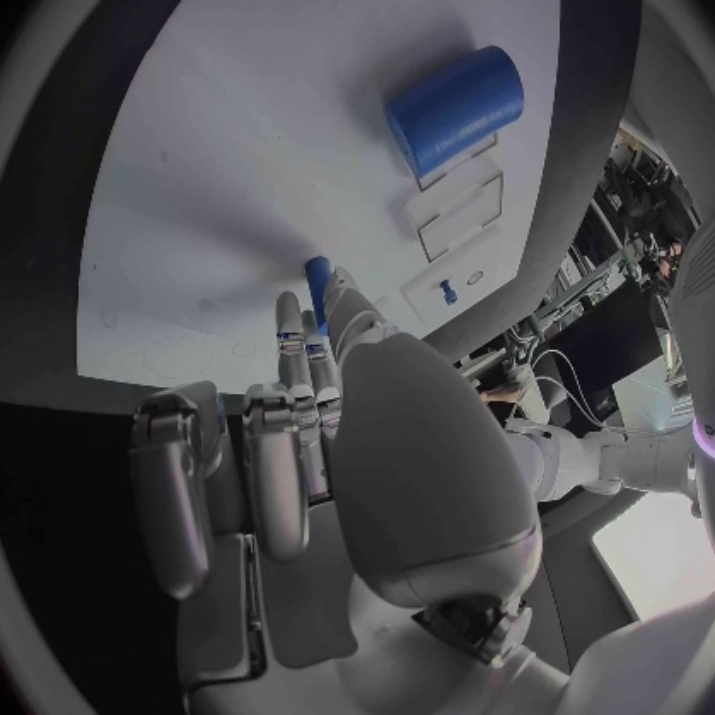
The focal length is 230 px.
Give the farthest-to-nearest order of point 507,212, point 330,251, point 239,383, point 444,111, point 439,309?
point 439,309
point 239,383
point 507,212
point 330,251
point 444,111

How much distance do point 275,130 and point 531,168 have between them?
0.20 meters

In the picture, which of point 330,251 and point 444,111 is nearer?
point 444,111

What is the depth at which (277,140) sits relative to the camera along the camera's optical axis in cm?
8.0

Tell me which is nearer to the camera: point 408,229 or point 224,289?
point 224,289

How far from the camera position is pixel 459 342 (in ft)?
1.64

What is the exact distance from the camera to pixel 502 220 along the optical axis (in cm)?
17.8

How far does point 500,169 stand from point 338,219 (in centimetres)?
10.6

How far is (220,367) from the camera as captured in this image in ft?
0.66

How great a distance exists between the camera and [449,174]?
114mm

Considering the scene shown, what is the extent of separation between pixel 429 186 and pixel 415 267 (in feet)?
0.28

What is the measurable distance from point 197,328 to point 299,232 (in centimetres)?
9.2

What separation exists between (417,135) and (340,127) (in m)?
0.04

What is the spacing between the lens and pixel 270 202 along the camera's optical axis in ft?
0.33

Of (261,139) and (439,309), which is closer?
(261,139)

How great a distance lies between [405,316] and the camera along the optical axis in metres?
0.27

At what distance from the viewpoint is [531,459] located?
23.0 centimetres

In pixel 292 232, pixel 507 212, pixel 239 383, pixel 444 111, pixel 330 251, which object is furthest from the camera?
pixel 239 383

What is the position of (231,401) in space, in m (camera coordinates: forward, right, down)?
(0.272, -0.165, 0.046)

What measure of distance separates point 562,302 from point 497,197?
1133 mm

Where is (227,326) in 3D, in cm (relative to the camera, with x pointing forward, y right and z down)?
(15.5, -9.7, -1.8)

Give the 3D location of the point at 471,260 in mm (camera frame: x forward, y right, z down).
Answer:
(214, 119, -83)

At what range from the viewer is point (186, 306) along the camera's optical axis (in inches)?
4.77
